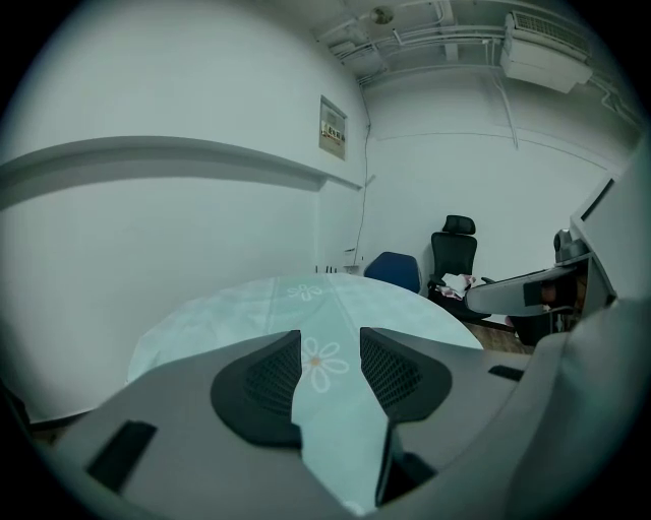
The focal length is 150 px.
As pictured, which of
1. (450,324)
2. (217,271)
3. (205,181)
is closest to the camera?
(450,324)

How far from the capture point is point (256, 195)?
93.8 cm

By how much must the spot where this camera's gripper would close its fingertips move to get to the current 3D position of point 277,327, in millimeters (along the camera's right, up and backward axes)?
(-155, -157, -309)

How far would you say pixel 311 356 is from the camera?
328 mm

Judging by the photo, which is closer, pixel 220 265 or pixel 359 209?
pixel 220 265

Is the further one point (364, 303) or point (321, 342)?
point (364, 303)

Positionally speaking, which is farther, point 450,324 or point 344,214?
point 344,214

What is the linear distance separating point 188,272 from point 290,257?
749 millimetres

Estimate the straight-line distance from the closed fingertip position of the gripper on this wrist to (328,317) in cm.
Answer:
40.1

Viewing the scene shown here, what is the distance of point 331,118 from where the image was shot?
1146 mm

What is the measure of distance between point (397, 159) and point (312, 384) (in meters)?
2.02

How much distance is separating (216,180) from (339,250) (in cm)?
128.9

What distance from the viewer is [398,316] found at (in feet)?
1.59

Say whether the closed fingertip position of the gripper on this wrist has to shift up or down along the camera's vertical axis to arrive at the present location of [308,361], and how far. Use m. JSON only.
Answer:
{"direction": "down", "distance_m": 0.191}

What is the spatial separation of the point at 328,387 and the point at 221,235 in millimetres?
922

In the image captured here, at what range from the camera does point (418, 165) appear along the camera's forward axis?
1379 millimetres

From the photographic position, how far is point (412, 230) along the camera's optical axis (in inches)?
61.93

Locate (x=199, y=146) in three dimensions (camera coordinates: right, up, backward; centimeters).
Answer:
(-65.0, 56.4, -54.9)

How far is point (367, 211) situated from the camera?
183.7 cm

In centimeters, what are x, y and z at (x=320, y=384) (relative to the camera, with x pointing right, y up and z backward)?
(-1.2, -26.0, -25.9)

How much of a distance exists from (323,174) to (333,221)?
472 millimetres

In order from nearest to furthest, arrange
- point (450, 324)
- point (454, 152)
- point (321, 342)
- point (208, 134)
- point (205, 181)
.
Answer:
point (321, 342), point (450, 324), point (208, 134), point (205, 181), point (454, 152)

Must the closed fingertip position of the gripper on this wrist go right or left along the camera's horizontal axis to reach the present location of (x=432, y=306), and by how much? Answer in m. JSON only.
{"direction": "right", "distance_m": 0.415}

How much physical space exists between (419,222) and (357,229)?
2.375 ft

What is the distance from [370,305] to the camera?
55.6 centimetres

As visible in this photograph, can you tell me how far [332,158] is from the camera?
1.23 metres

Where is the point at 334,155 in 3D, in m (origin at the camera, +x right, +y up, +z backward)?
(0.065, 0.917, -1.250)
